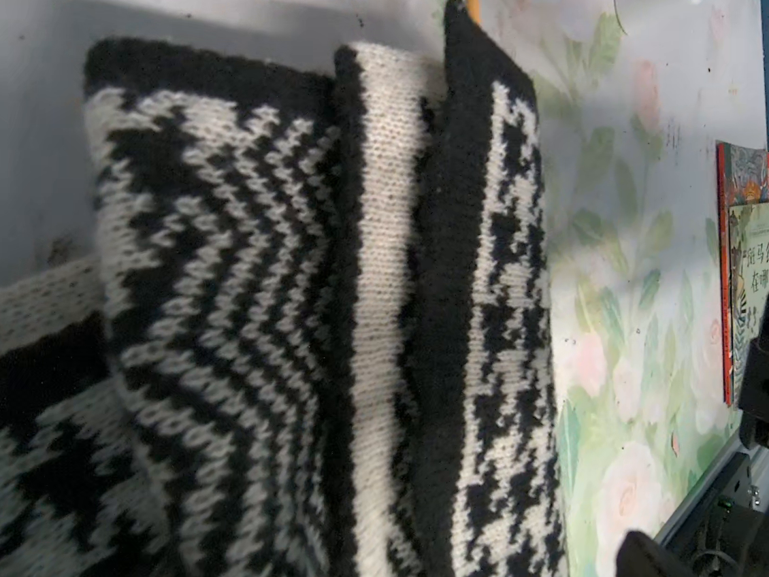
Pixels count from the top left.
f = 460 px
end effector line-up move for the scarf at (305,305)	left 0.9 inches, up 1.4 inches
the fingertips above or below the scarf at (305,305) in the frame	below
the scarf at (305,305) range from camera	4.1 inches
